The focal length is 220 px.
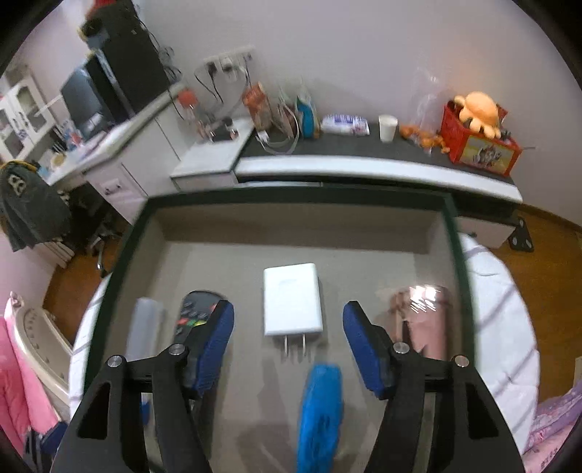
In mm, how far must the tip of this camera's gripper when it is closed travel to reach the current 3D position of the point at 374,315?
72

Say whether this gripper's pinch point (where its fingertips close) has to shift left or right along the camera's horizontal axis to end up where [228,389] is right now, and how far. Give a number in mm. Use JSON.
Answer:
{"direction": "left", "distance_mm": 46}

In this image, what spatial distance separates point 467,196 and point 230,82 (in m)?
1.045

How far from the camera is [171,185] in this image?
0.833m

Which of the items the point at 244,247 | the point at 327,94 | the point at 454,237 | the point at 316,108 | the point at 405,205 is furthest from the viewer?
the point at 316,108

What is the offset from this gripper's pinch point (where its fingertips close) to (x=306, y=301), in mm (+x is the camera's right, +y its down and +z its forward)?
(12, -1, 19)

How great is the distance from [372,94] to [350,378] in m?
0.937

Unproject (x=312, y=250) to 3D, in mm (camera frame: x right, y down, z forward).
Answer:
(22, 1, 193)

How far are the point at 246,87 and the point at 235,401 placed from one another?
3.360ft

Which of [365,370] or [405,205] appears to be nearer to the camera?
[365,370]

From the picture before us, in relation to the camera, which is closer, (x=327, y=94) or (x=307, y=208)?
(x=307, y=208)

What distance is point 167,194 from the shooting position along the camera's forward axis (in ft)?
0.621

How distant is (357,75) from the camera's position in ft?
2.083

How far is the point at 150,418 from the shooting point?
0.424ft

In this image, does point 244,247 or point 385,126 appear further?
point 385,126

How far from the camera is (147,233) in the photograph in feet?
0.665

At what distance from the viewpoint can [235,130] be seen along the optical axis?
810 mm

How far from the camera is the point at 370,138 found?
0.745 m

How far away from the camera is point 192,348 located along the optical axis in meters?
0.074

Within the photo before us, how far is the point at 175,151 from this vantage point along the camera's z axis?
822 millimetres

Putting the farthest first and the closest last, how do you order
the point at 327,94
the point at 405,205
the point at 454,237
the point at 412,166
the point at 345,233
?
the point at 327,94
the point at 412,166
the point at 345,233
the point at 405,205
the point at 454,237

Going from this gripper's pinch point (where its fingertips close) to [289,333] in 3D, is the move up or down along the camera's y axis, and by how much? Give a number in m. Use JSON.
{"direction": "down", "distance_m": 0.019}

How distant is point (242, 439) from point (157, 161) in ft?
3.011

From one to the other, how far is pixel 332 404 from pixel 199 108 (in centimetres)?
101.1

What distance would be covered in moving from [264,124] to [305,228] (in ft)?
2.761

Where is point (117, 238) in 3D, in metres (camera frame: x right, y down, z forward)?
(-1.263, -0.081, 1.321)

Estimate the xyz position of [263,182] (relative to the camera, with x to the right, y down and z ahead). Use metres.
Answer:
(-0.084, -0.241, 0.778)
